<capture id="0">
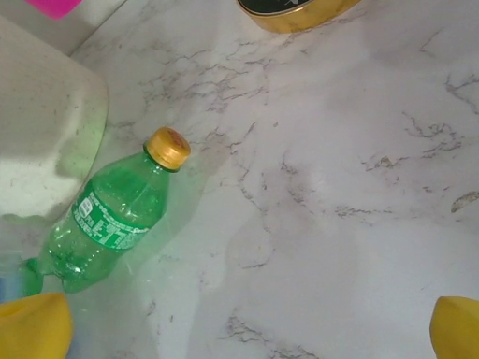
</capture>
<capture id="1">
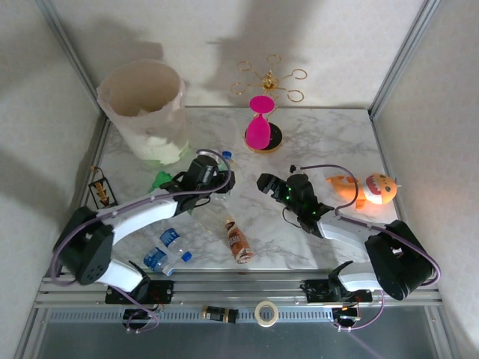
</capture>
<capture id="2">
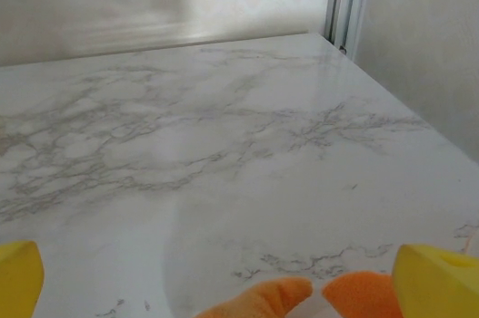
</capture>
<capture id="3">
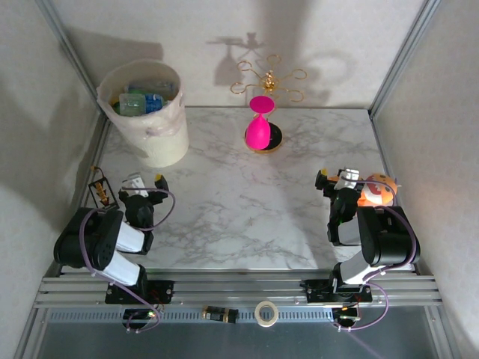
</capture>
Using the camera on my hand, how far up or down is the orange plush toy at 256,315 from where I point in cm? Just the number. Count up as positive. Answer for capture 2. -7.4
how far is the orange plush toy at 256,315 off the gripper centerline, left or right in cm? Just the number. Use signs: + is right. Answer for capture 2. +1.8
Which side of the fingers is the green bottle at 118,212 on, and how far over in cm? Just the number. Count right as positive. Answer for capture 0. -9.3
